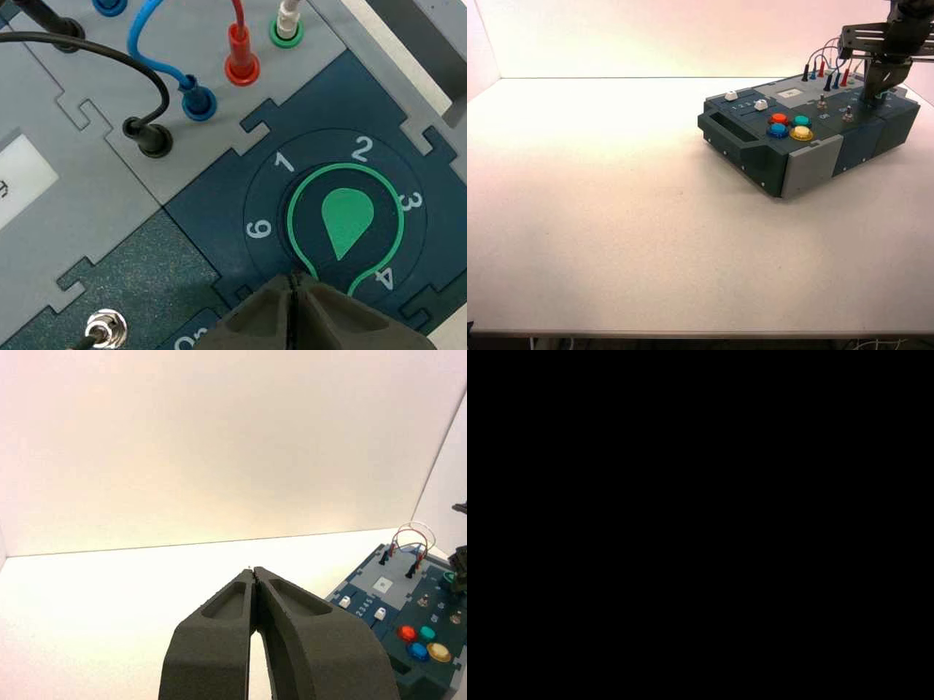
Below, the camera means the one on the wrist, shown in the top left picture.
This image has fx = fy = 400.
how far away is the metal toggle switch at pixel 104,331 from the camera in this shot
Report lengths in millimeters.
147 millimeters
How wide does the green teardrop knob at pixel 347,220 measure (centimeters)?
4.0 centimeters
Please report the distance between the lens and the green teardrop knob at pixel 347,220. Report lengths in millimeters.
135 millimeters
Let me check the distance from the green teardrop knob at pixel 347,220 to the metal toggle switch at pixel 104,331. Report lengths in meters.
0.097 meters
